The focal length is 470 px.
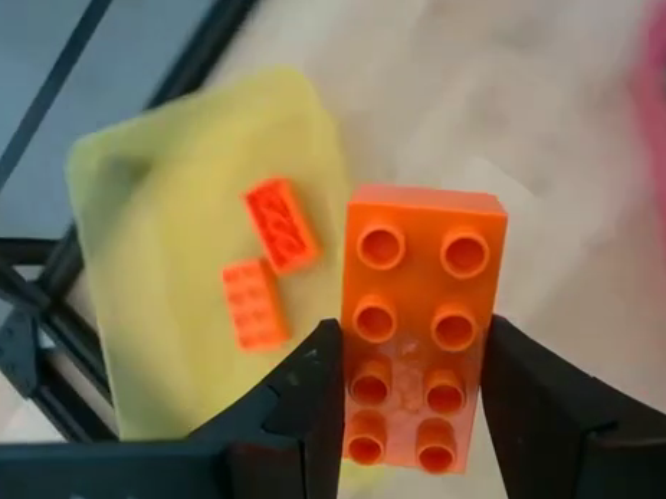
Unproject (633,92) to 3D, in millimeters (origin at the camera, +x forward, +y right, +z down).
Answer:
(268, 183, -96)

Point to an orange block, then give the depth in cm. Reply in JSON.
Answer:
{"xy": [416, 325], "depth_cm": 9.4}

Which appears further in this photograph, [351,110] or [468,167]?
[351,110]

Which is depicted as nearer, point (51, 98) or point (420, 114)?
point (420, 114)

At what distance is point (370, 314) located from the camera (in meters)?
0.10

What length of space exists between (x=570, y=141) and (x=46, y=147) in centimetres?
157.9

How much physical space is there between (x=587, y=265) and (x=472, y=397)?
0.22 metres

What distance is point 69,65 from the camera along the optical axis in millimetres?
1440

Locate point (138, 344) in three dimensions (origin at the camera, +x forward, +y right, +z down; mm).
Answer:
(365, -146, 72)

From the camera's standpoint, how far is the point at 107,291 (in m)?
0.35

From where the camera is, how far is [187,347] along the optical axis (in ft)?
1.25

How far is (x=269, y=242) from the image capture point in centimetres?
32.7

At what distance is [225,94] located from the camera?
30.9cm

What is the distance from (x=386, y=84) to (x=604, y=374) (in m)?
0.24

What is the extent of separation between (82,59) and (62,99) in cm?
13.4

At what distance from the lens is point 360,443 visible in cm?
10.4

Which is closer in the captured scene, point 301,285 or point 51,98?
point 301,285

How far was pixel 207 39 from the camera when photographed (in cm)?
36.6
